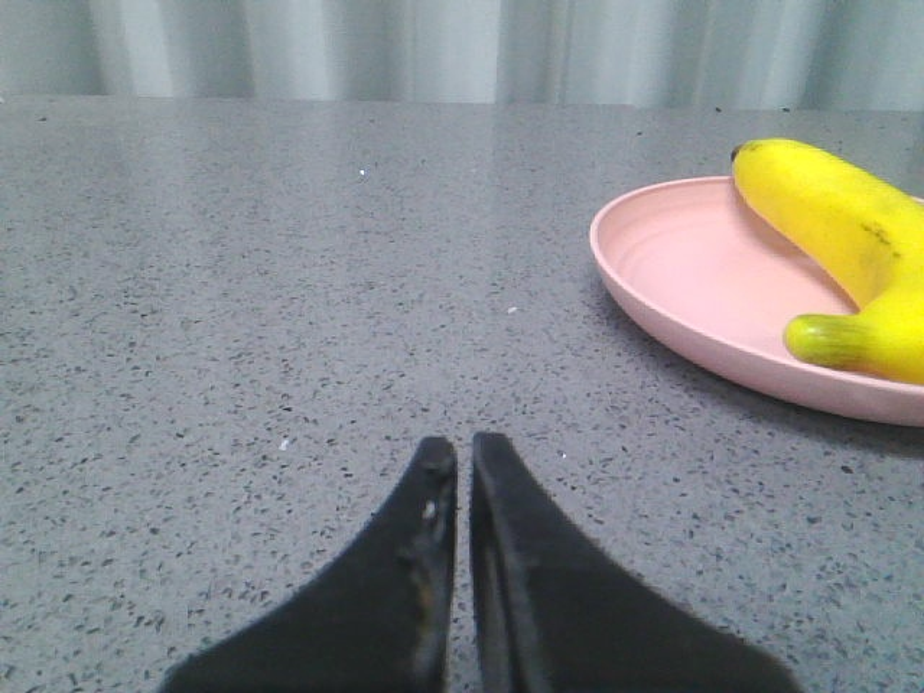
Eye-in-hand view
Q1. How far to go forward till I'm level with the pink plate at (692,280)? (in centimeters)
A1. 21.5 cm

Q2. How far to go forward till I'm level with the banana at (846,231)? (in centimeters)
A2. 19.0 cm

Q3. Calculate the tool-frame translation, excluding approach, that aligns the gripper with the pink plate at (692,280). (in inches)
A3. Right: 4.3 in, down: 1.1 in

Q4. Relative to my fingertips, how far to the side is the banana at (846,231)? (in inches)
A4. Right: 6.3 in

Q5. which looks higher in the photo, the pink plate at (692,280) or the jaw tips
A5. The pink plate at (692,280)

